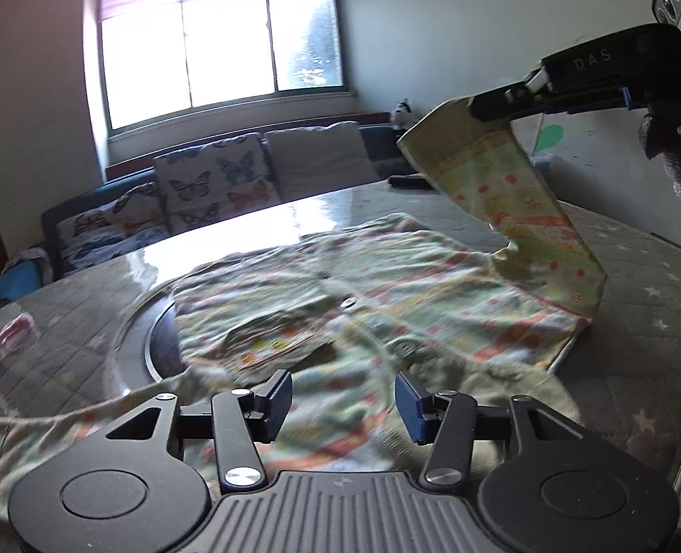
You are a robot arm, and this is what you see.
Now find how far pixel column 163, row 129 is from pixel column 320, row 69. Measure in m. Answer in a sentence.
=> The segment joining pixel column 320, row 69 and pixel column 163, row 129 has a length of 1.44 meters.
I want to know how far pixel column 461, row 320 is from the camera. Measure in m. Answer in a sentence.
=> The estimated depth of pixel column 461, row 320 from the camera is 0.26 meters.
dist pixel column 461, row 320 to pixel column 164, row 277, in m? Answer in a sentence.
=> A straight line from pixel column 461, row 320 to pixel column 164, row 277 would be 0.37 meters long.
